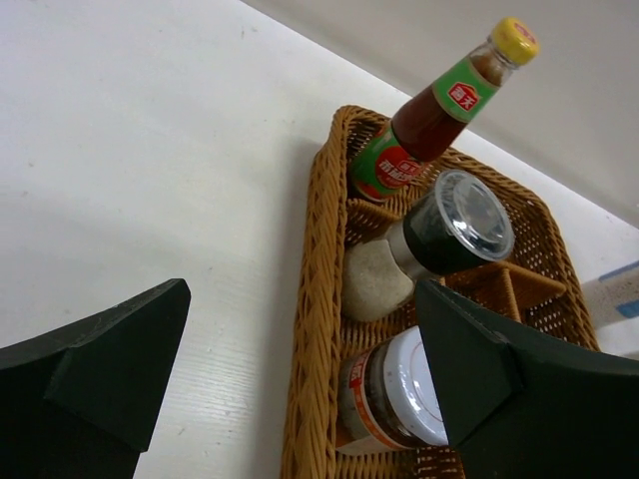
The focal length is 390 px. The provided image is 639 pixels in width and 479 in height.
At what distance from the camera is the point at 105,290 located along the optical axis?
248 millimetres

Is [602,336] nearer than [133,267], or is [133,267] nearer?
[133,267]

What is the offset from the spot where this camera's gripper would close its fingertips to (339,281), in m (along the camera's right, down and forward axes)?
(0.023, 0.008, 0.114)

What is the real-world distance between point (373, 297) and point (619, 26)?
0.499 metres

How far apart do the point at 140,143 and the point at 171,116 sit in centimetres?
4.4

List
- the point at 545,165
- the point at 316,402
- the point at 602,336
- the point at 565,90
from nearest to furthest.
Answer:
the point at 316,402
the point at 602,336
the point at 565,90
the point at 545,165

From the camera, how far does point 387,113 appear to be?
0.513 m

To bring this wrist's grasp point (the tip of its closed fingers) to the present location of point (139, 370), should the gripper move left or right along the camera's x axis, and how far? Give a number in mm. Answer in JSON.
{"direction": "left", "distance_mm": 45}

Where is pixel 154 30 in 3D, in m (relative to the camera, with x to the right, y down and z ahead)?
(-0.157, -0.214, 0.384)

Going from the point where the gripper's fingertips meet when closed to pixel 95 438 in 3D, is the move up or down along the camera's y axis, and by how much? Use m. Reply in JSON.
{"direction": "down", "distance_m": 0.028}

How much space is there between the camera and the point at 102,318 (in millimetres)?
101

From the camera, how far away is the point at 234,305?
0.283 metres

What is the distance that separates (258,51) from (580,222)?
56.5 centimetres

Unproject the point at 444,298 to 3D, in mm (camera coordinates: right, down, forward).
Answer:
(40, 16, 117)

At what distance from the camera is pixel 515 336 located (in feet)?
0.283

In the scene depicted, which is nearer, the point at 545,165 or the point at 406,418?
the point at 406,418

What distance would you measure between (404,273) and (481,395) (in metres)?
0.178

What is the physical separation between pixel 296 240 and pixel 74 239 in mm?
166

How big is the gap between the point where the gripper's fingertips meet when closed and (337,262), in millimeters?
124

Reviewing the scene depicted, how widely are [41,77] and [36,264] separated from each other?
16.2cm

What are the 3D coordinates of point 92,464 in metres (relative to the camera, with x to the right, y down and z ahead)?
(-0.050, 0.050, 0.088)

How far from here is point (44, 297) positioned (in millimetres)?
230

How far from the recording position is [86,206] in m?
0.268

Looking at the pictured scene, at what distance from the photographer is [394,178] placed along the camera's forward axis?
343 mm

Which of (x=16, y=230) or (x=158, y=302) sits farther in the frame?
(x=16, y=230)

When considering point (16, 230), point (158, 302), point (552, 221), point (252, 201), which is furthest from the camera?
point (552, 221)

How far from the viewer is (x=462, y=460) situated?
10.2cm
